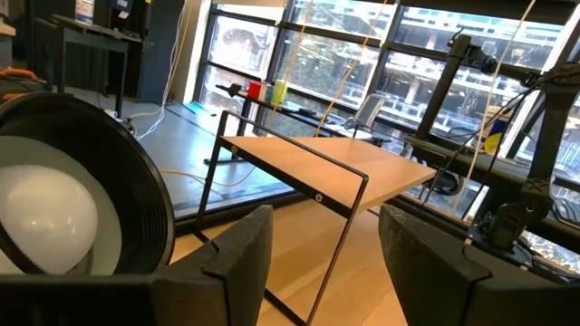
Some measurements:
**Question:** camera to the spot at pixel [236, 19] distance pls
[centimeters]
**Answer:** 379.6 cm

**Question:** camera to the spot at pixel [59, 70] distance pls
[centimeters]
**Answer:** 197.4 cm

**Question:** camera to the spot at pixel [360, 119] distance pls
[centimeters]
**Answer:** 250.8 cm

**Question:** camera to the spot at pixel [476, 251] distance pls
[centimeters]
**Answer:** 7.0 cm

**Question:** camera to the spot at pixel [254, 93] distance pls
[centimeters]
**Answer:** 238.9 cm

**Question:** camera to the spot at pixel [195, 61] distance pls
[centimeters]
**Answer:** 402.6 cm

